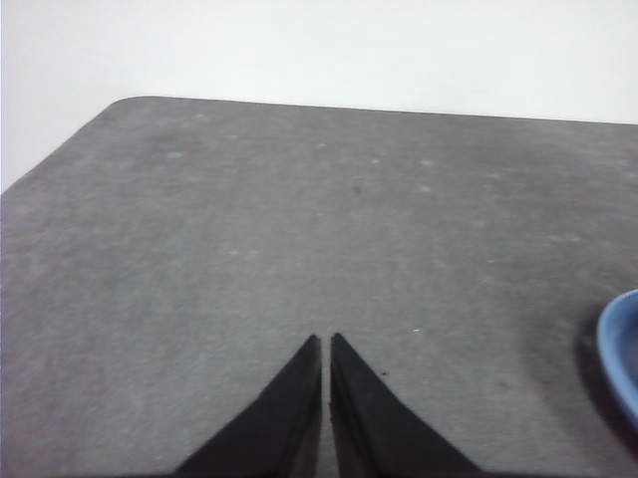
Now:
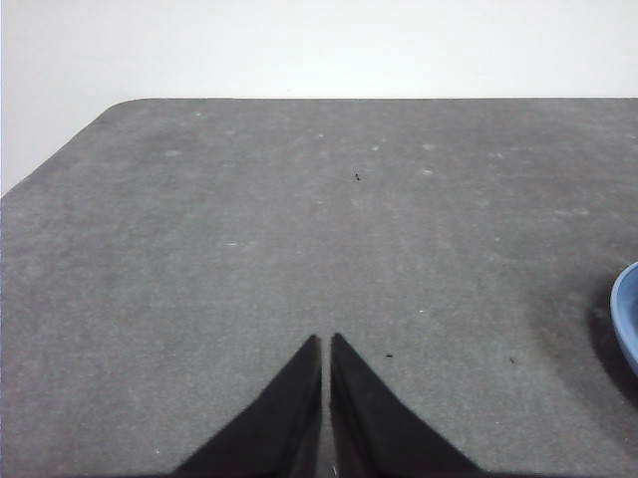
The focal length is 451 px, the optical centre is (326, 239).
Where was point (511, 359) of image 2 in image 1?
[502, 384]
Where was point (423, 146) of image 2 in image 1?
[422, 162]
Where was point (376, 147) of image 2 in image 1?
[376, 161]
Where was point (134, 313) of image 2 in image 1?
[135, 318]
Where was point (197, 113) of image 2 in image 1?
[200, 114]
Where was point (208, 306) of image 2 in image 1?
[209, 314]
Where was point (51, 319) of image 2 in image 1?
[53, 320]
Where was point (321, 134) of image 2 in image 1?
[323, 144]
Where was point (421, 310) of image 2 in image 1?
[415, 329]
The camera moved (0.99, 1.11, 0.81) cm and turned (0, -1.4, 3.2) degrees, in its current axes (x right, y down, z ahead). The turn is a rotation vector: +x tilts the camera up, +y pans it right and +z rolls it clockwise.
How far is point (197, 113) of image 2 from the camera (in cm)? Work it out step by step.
In image 1: (200, 114)
Lens distortion: small
Without the rotation = (200, 114) rotated by (0, 1.4, -3.2) degrees = (205, 122)
Disparity in y = 122 - 113 = 9 px, too small to triangulate
Depth: about 64.7 cm
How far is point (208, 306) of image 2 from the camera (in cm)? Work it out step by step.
In image 1: (209, 314)
Lens distortion: small
Without the rotation = (209, 314) rotated by (0, 1.4, -3.2) degrees = (225, 320)
Disparity in x = 225 - 208 = 17 px
Pixels from centre = 225 - 326 = -101 px
Depth = (focal length * move right - pixels from centre * move ahead) / disparity = (451 * 0.99 - (-101) * 0.81) / 17 = (446.49 - (-81.81)) / 17 = 528.3 / 17 = 31.1 cm
